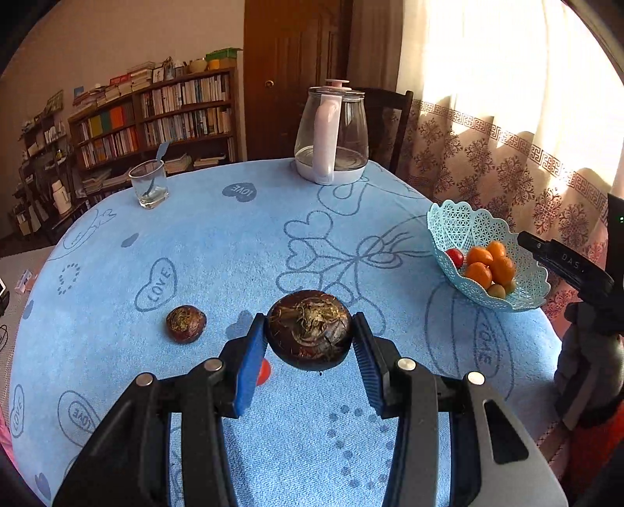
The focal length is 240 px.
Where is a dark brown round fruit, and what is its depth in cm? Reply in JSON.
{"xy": [308, 333], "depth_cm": 9.8}
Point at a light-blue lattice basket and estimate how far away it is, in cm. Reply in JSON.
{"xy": [453, 226], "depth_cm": 33.2}
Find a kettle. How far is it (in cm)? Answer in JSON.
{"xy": [326, 159], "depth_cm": 37.3}
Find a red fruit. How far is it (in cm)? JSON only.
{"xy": [267, 372], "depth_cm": 17.7}
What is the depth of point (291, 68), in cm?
146.5
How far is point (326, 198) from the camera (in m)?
0.401
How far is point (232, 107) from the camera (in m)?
1.477
